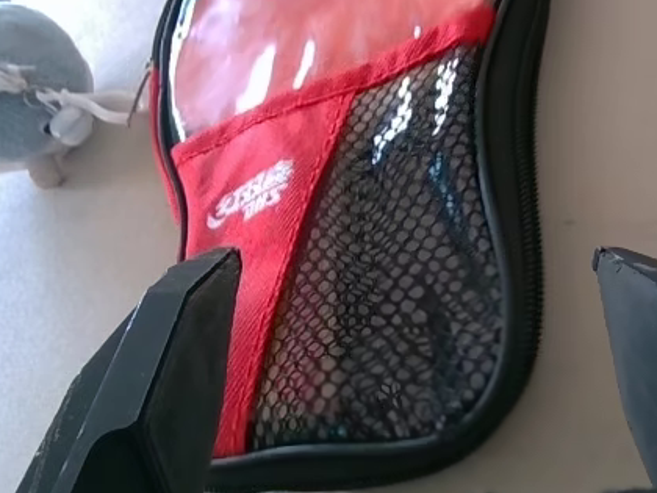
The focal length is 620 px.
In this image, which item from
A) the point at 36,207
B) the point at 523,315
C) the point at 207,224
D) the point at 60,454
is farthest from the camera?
the point at 36,207

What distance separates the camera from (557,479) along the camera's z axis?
0.477 ft

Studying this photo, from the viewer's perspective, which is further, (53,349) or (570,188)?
(53,349)

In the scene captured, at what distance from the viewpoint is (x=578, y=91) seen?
193 millimetres

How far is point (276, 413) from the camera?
0.548 feet

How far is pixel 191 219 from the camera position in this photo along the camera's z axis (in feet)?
0.726

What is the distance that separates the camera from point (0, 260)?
0.322 metres

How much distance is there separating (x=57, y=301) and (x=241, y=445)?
0.500 ft

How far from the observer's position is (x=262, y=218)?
0.650ft

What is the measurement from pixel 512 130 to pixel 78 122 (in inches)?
8.49

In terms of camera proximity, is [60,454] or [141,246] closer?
[60,454]

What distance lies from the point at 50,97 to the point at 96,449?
0.844ft

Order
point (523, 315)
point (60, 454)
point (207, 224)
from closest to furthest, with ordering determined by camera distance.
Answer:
point (60, 454) → point (523, 315) → point (207, 224)

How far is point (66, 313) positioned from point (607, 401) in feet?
0.729

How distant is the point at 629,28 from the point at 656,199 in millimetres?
66

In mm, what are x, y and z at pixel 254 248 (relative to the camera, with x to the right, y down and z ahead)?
(-23, 0, 194)

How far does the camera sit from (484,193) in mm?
163

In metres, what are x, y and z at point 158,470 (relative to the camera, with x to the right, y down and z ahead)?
(-0.022, 0.030, 0.083)

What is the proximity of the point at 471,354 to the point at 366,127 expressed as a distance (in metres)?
0.081

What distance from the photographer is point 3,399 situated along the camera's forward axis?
269 mm

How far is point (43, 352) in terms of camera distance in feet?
0.885

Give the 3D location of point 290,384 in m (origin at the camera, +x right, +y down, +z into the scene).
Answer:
(-0.010, 0.037, 0.168)

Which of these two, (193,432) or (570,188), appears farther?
(570,188)
